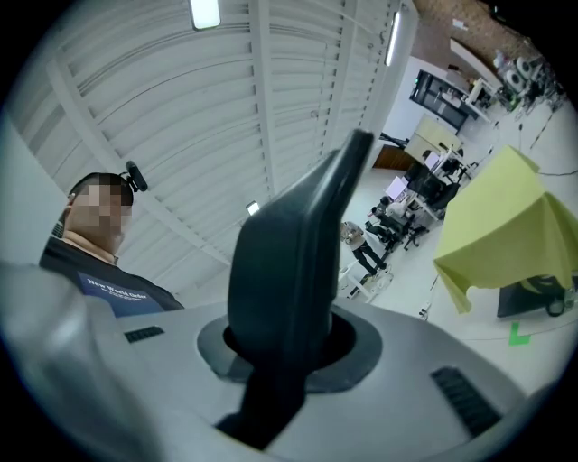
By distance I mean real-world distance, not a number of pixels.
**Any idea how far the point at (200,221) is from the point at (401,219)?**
12.9 ft.

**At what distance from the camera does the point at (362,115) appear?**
9.2 ft.

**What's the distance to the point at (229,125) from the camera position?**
4.5 ft.

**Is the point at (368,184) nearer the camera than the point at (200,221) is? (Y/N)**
N.

